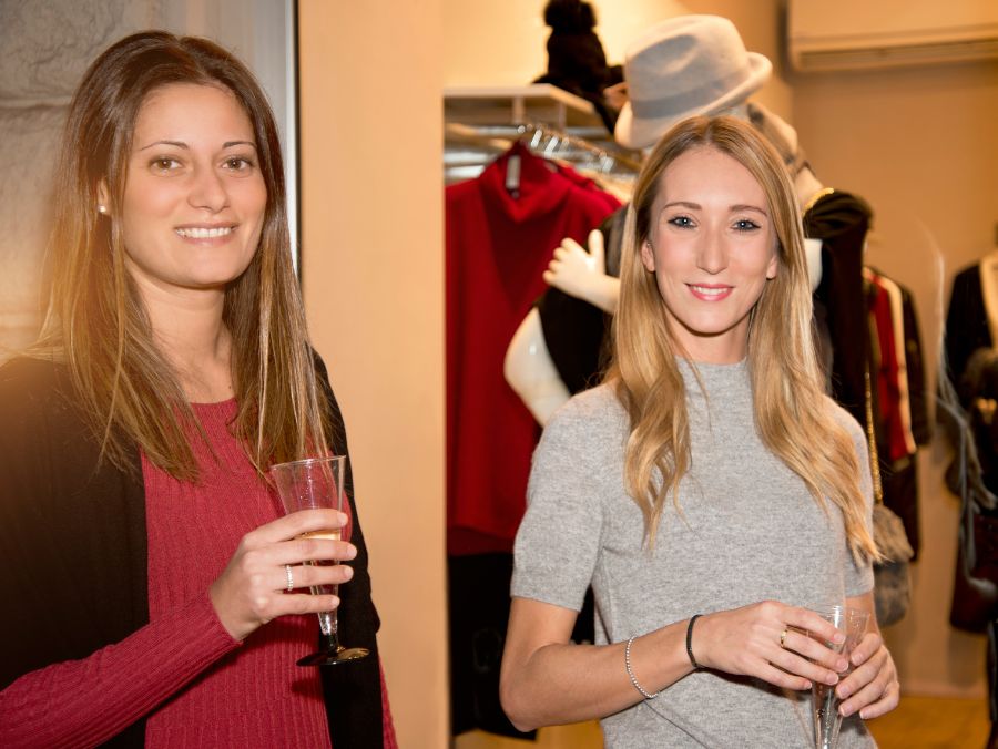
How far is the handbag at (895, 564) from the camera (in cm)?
281.6
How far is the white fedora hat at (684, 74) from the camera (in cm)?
272.7
